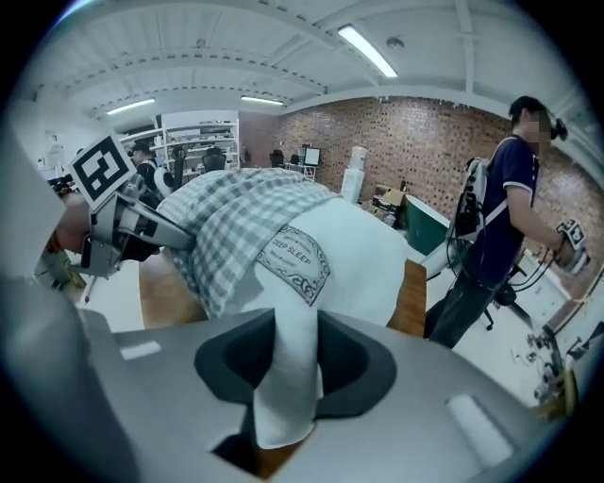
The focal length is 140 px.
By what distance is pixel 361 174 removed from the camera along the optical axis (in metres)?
2.641

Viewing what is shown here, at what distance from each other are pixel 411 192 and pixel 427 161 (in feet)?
2.075

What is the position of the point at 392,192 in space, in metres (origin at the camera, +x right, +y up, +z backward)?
(1.567, 0.777, -2.178)

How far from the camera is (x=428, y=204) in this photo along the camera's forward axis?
2008mm

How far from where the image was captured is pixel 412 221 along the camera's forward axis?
1.856 metres

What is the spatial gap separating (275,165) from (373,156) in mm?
2740

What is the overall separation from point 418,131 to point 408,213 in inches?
60.95

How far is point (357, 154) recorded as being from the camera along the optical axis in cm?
247.4

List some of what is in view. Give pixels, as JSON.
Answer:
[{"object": "white pillow", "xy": [339, 255]}]

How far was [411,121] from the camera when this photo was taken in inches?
69.49

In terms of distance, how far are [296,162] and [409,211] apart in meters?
2.876

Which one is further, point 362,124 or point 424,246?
point 362,124

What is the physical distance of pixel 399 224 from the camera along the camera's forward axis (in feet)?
8.111

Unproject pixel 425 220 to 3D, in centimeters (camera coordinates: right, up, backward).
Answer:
(174.9, 25.0, -165.2)

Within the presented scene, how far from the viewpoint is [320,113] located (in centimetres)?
311.5

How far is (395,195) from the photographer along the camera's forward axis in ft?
6.995
